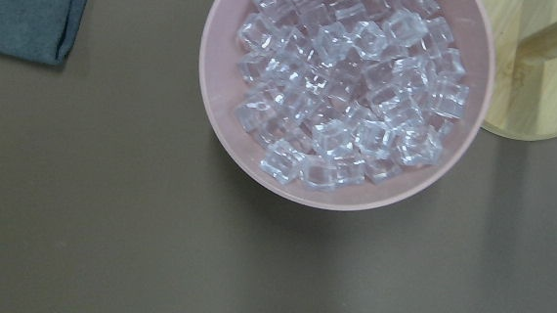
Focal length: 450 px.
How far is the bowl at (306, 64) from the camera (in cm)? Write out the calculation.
Real size ~ 19.9 cm
Edge pixels: (199, 64), (493, 64)
Size in the image = 493 - 199 = 294 px
Depth = focal length * real size / size in the image = 450 * 19.9 / 294 = 30.5 cm
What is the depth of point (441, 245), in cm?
38.9
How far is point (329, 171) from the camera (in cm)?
33.2
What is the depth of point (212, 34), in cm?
32.1
